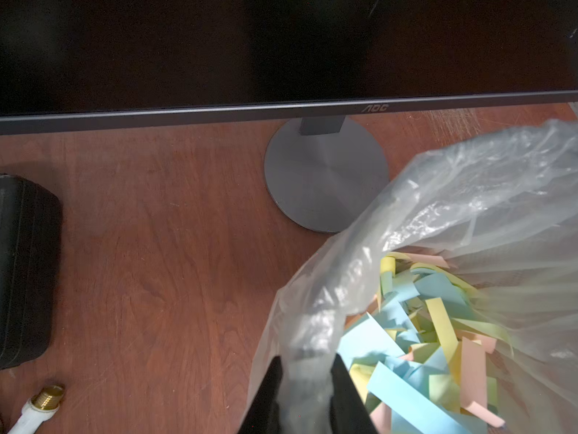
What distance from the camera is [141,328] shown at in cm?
30.3

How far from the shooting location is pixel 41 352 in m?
0.28

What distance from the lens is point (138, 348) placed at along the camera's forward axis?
0.973 ft

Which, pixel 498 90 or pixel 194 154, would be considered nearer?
pixel 498 90

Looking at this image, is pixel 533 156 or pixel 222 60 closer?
pixel 533 156

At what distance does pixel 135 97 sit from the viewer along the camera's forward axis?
0.569ft

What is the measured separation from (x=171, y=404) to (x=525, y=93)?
46.0cm

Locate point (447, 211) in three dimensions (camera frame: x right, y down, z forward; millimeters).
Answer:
(81, -3, 119)

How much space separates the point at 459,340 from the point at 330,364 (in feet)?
0.55

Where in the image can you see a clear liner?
[495, 178]

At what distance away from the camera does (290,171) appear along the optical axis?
35.7 centimetres

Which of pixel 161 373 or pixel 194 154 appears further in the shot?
pixel 194 154

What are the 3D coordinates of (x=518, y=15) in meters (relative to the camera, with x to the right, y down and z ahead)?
(0.150, -0.123, 0.150)

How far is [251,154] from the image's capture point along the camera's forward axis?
1.241ft

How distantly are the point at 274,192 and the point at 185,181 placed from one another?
0.413 feet

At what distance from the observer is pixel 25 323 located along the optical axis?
267 mm

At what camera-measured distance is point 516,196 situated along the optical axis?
12.3 centimetres

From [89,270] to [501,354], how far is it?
0.43 m
